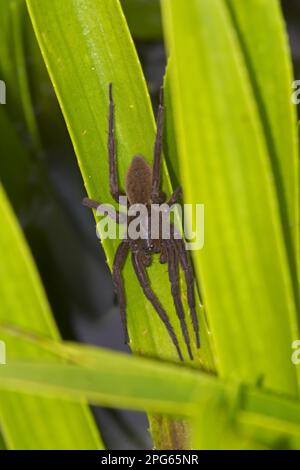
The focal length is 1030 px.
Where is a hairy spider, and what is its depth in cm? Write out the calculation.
Location: (149, 246)
Edge pixels: (111, 84), (181, 358)
Size in pixels = √((181 - 111)² + (358 - 84)²) = 283 px
True size ≈ 4.7 cm
Depth = focal length × true size / size in pixels = 1030 × 4.7 / 283 = 17.1 cm
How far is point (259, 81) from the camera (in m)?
0.136
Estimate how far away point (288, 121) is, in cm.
13.6
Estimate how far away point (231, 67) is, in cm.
12.2
